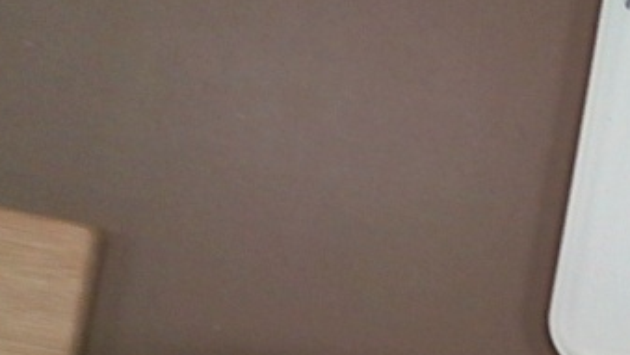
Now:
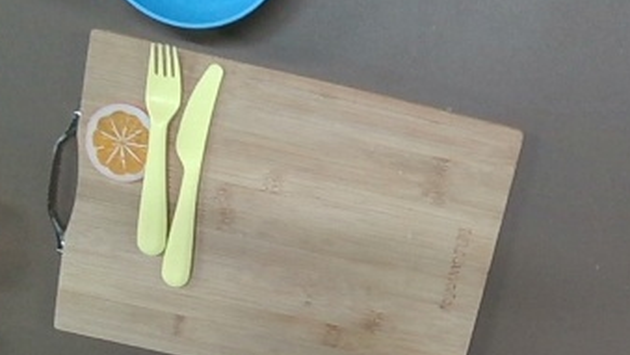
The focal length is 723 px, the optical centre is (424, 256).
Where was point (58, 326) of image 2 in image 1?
out of view
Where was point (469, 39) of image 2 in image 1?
[14, 102]
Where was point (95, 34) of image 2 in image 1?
out of view
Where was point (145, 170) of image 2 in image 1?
out of view
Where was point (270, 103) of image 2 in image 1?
out of view
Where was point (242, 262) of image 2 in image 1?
out of view
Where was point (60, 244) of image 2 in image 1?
out of view
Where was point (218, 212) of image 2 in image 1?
out of view
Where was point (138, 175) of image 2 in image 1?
out of view
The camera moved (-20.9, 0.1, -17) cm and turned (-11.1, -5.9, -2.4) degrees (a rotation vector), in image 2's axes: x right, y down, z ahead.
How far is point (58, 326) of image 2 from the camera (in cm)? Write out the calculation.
Match in image 1: out of view, so can't triangulate
Estimated depth ~ 57.9 cm
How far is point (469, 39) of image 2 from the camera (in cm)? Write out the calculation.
Match in image 1: (14, 102)
Lens distortion: small
With the camera's turn undone = (14, 102) rotated by (11.1, 5.9, 2.4) degrees = (95, -56)
Parallax in x = 95 - 469 = -374 px
Pixels from centre = 95 - 424 = -329 px
Depth = (focal length * move right - pixels from centre * move ahead) / parallax = (723 * (-20.9) - (-329) * (-17)) / (-374) = (-15110.7 - 5593) / (-374) = -20703.7 / (-374) = 55.4 cm
